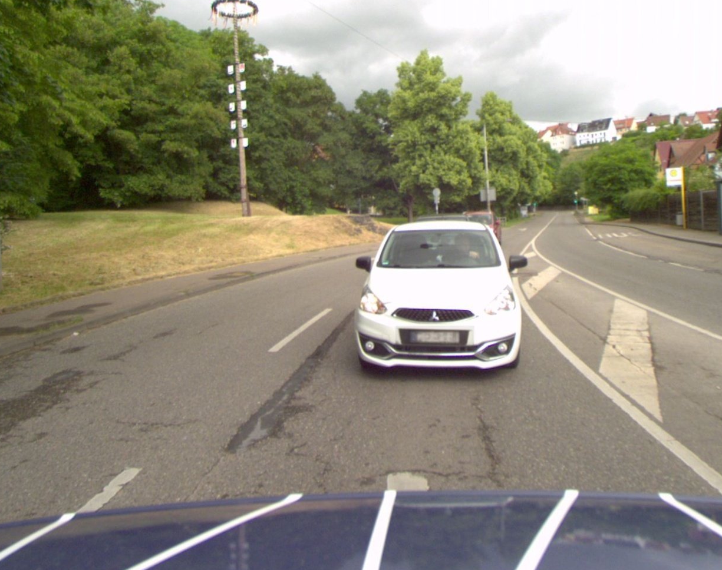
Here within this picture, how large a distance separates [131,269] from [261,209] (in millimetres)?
29749

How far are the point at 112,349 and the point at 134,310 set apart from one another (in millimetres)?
2454

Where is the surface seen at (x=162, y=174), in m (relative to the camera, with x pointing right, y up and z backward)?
(-14.09, 8.03, -38.51)

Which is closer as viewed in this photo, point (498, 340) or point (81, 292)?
point (498, 340)

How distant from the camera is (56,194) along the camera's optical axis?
3785 cm

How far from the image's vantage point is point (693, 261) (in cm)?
1534

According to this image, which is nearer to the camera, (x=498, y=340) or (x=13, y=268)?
(x=498, y=340)

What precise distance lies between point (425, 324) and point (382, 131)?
60.9 metres

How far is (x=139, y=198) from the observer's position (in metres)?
38.5

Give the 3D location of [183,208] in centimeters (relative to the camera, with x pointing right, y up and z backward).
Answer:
(-1344, 598, -4134)

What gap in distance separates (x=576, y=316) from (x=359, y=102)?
5834 centimetres

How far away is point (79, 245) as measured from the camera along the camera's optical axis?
1847 cm

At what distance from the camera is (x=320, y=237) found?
26.2 metres

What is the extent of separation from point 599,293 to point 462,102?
3610cm

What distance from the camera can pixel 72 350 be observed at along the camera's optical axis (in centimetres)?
768

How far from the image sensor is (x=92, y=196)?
46.6 meters

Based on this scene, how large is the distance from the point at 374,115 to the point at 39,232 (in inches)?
1896

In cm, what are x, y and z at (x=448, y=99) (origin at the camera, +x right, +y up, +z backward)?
(724, 1513, -4208)

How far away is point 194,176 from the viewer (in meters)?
40.3

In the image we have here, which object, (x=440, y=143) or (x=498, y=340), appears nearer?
(x=498, y=340)

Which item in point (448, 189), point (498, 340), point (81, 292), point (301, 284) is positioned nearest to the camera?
point (498, 340)

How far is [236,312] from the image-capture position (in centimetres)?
1007

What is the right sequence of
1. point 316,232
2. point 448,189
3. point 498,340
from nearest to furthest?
point 498,340 < point 316,232 < point 448,189
